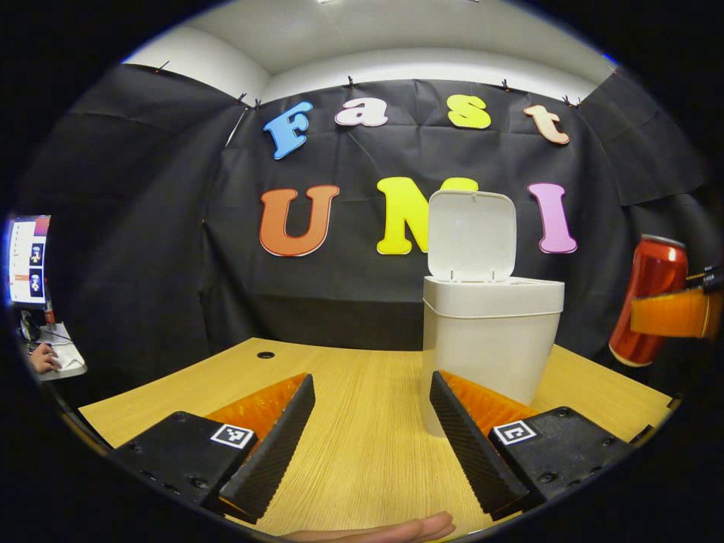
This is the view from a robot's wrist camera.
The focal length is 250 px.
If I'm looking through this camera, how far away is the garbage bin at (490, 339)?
0.247 m
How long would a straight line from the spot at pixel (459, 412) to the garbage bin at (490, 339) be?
0.189 m
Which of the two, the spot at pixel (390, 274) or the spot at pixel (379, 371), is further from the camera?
the spot at pixel (390, 274)
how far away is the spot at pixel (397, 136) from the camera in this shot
0.763 m
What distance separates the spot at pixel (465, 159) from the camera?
0.723 m
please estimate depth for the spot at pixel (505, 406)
0.087 m
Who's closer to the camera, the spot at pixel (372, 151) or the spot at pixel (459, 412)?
the spot at pixel (459, 412)
